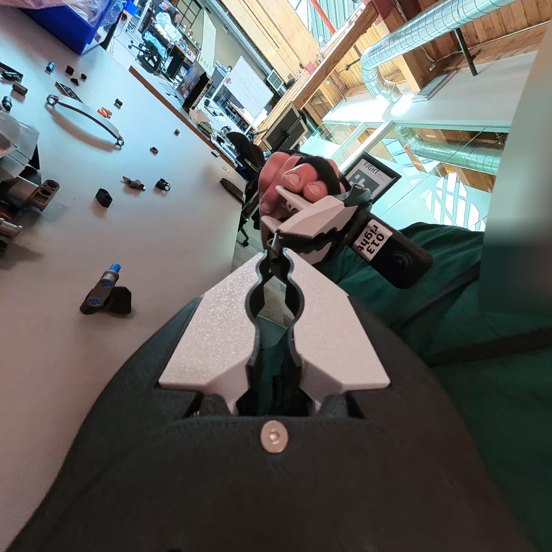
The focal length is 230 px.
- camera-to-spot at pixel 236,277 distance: 10.6 centimeters
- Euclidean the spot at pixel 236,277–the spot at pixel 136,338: 9.1 centimeters
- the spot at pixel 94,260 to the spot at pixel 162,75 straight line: 658.4 centimeters
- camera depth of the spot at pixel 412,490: 4.2 centimeters
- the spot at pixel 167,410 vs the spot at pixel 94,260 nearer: the spot at pixel 167,410
